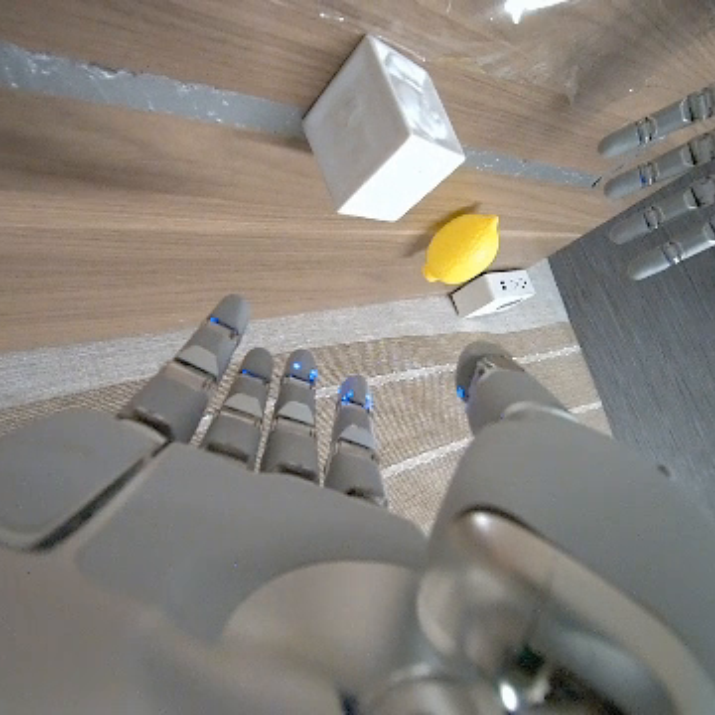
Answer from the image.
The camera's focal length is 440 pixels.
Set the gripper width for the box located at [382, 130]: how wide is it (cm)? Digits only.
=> 6.9
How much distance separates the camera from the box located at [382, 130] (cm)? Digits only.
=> 20.6
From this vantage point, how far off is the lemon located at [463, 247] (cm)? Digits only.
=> 43.2
